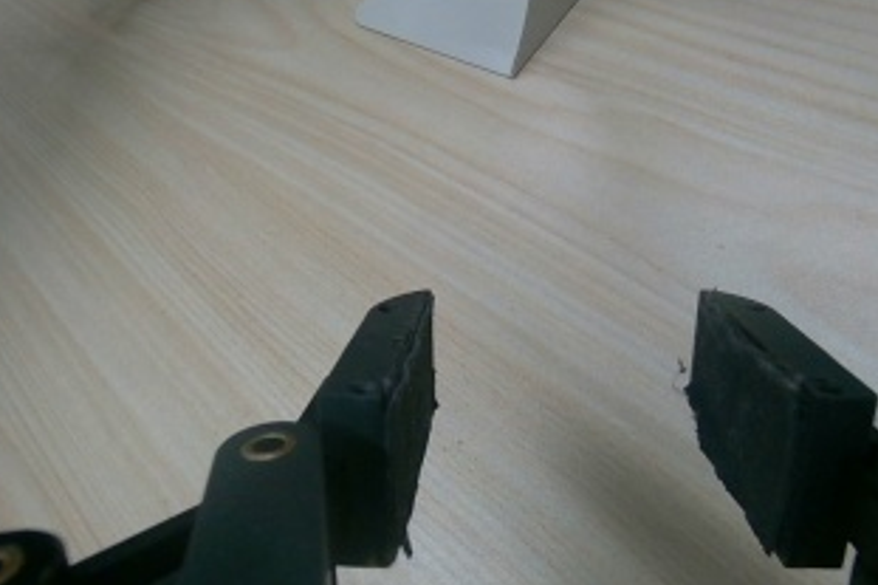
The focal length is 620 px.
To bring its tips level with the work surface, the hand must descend 4.2 centimetres.
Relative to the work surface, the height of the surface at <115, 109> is 0.0 centimetres.
